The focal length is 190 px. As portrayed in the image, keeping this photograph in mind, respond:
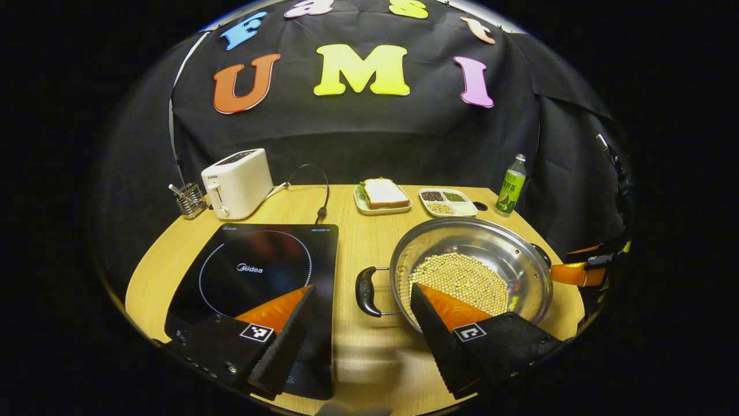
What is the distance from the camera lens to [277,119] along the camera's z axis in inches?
20.35

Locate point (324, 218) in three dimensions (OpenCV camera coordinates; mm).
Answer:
(-103, 21, 420)

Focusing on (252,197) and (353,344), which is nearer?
(353,344)

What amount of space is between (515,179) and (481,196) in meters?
0.16

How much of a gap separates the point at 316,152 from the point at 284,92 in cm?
29.3

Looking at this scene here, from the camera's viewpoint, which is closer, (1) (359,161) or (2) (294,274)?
(2) (294,274)

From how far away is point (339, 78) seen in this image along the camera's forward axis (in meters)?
0.46

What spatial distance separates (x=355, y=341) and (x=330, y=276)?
4.20 inches

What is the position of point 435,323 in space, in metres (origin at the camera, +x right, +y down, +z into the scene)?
(0.040, 0.077, 0.086)

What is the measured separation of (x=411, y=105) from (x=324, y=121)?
1.005ft

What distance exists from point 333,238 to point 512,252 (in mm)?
325

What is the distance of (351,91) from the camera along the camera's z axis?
1.624ft

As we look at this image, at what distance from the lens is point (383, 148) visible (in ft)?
2.00

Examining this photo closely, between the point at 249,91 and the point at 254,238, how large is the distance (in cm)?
61.8

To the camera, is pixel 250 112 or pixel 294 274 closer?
pixel 294 274

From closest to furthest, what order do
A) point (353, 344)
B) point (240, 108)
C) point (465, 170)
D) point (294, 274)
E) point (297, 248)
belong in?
1. point (353, 344)
2. point (294, 274)
3. point (297, 248)
4. point (240, 108)
5. point (465, 170)

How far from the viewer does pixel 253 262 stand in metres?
0.23

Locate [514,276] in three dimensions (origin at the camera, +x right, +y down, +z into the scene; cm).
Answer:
(24.9, 12.7, 22.3)

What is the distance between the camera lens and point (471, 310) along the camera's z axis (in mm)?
91

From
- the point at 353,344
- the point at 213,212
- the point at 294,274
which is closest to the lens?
the point at 353,344

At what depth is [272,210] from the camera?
444mm

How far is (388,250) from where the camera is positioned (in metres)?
0.33

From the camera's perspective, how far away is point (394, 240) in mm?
355
